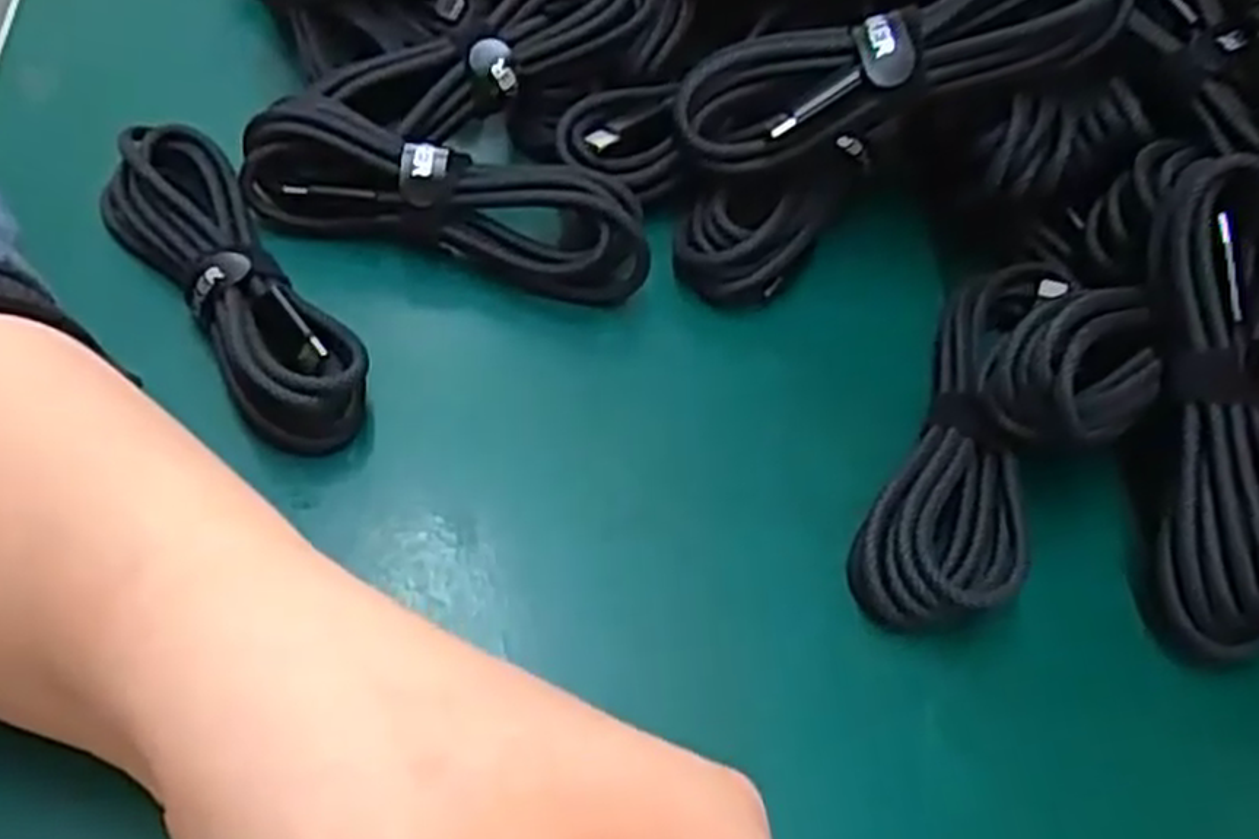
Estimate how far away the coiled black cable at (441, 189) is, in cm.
30.1
